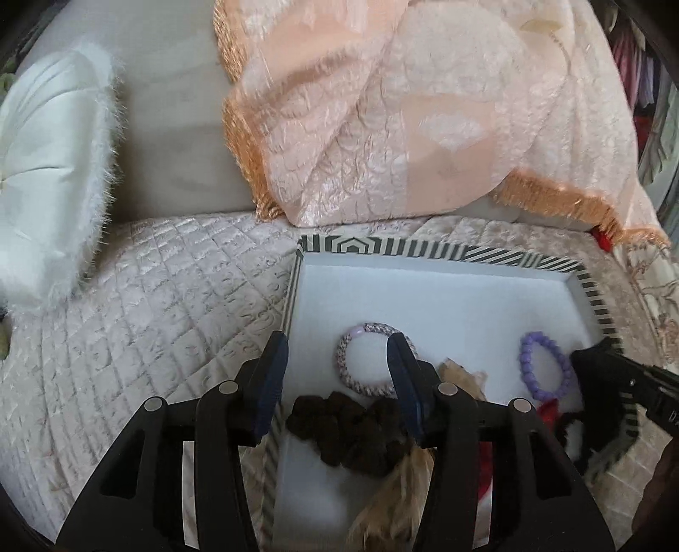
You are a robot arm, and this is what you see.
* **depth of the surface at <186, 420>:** 6.4 cm.
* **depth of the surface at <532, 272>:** 22.9 cm.
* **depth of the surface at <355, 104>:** 22.1 cm.
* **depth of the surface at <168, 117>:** 22.8 cm.
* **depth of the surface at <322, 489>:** 12.2 cm.
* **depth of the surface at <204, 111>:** 23.2 cm.
